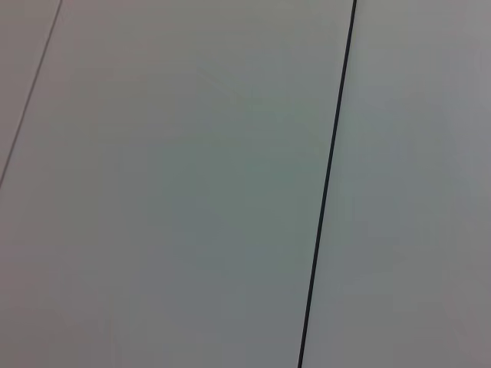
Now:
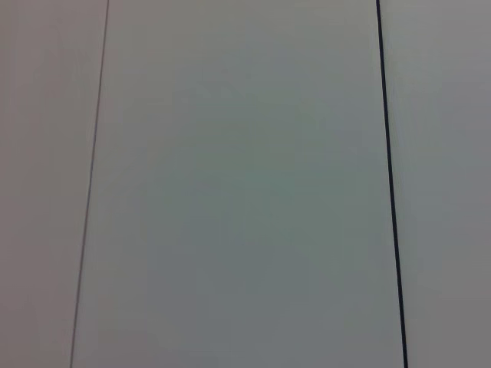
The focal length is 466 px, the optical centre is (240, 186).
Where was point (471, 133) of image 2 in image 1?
[411, 153]
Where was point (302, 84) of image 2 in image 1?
[264, 68]
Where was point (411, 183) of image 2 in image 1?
[345, 188]
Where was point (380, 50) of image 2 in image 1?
[346, 53]
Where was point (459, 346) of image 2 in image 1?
[354, 354]
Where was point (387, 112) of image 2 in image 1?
[338, 114]
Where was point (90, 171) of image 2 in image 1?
[25, 106]
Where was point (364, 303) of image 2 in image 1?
[274, 295]
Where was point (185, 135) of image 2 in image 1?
[134, 91]
